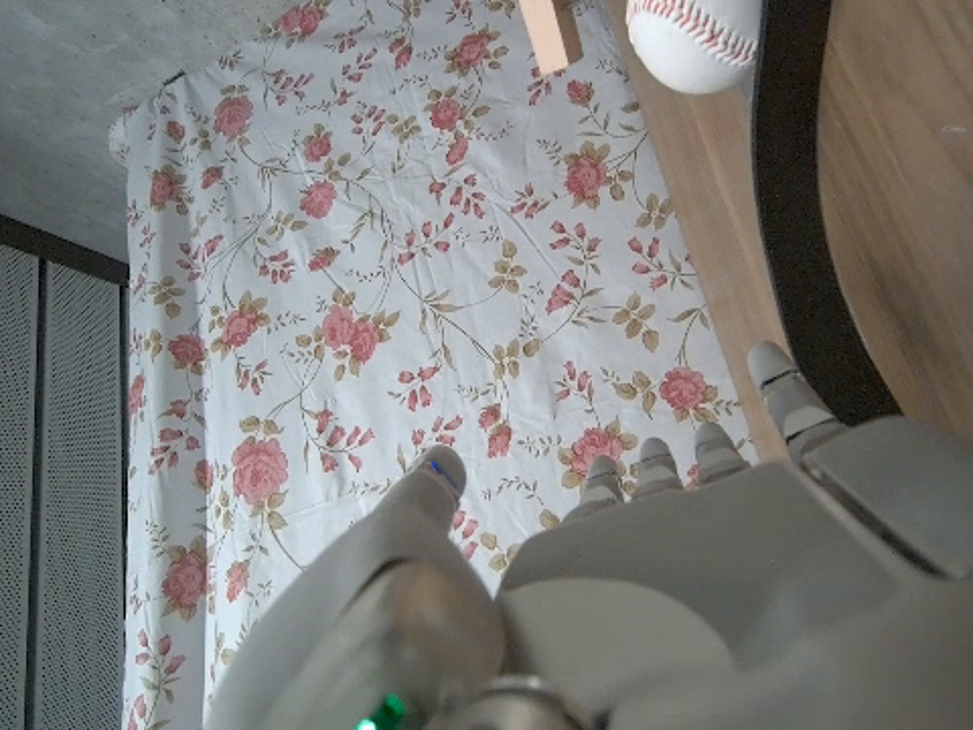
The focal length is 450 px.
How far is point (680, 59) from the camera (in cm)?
19.7
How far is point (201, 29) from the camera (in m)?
0.930
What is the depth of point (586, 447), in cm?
52.1
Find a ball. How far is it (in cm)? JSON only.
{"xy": [698, 41], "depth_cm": 18.9}
